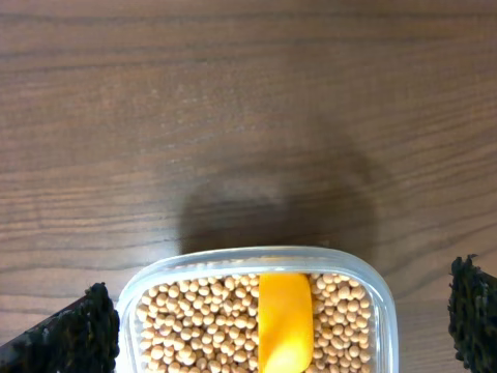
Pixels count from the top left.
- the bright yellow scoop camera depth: 18.8 cm
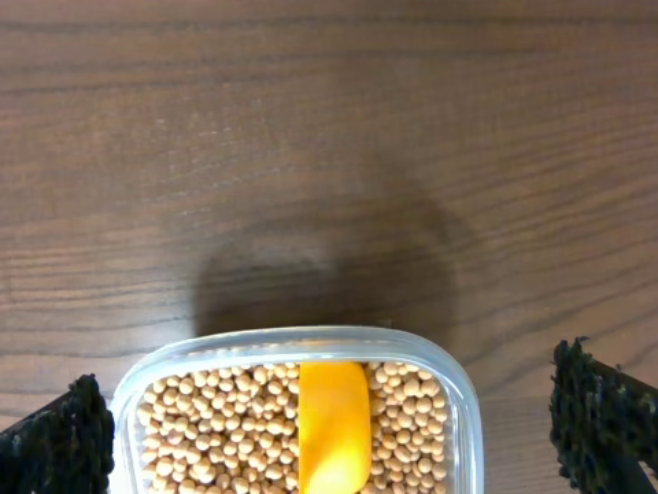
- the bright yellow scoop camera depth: 18.9 cm
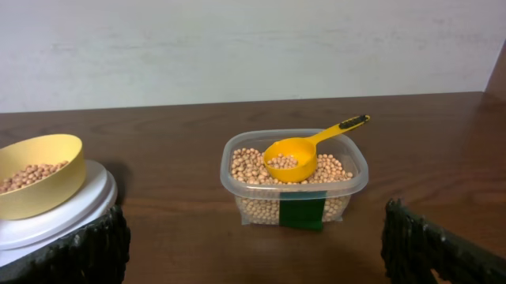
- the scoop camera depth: 31.0 cm
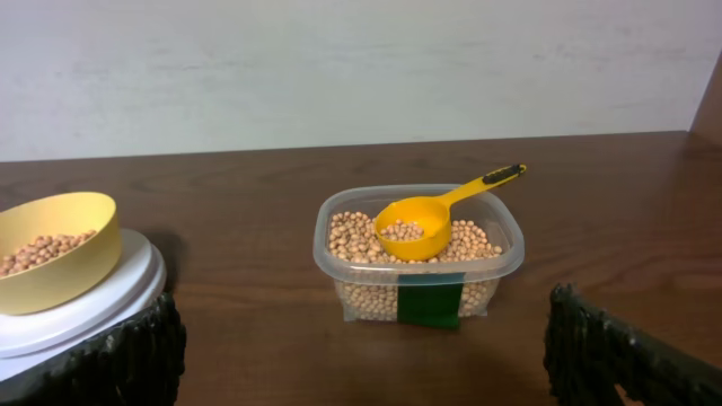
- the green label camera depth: 27.3 cm
